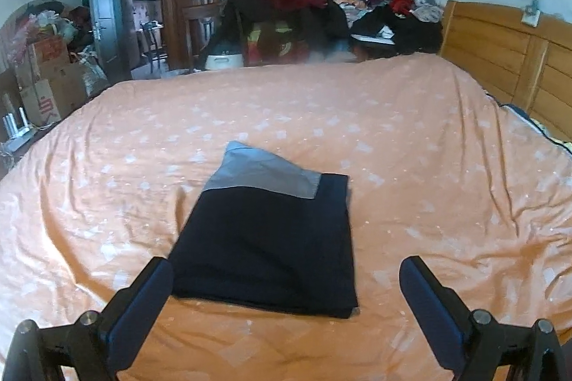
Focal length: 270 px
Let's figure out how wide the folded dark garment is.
approx. 26.0cm
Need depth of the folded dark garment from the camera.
approx. 35.8cm
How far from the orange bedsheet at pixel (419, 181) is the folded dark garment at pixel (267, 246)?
approx. 35.6cm
